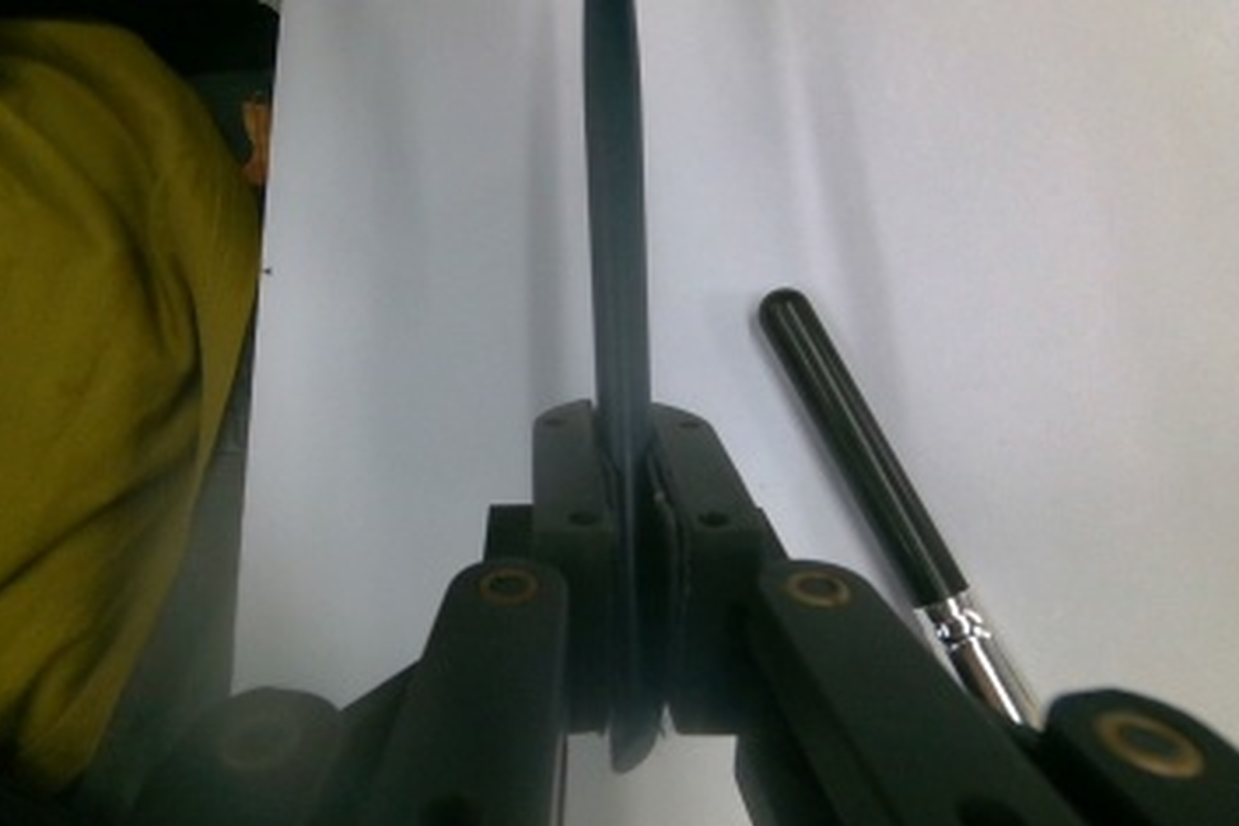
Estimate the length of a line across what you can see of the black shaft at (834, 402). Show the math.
Real size ≈ 7.2 cm
Edges: (774, 295), (944, 598)
Size in the image = √((944 − 774)² + (598 − 295)²) = 347 px
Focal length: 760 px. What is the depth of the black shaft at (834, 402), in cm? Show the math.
Distance = focal length × real size ÷ size in the image = 760 × 7.2 ÷ 347 = 15.8 cm
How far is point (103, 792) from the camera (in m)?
0.263
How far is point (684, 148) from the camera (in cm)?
18.8
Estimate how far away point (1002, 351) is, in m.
0.168
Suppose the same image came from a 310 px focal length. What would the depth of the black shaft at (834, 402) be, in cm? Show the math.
Distance = focal length × real size ÷ size in the image = 310 × 7.2 ÷ 347 = 6.4 cm
